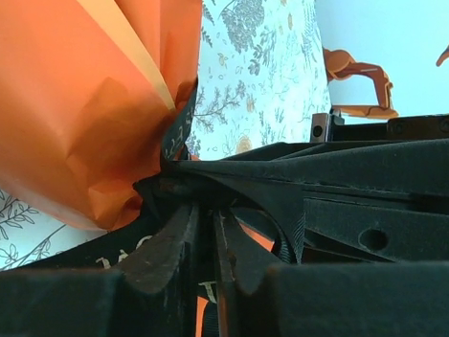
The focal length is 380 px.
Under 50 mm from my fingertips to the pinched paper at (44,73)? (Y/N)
N

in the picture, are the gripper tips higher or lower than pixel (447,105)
lower

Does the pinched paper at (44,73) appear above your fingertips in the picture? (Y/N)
Y

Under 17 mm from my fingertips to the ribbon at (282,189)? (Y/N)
N

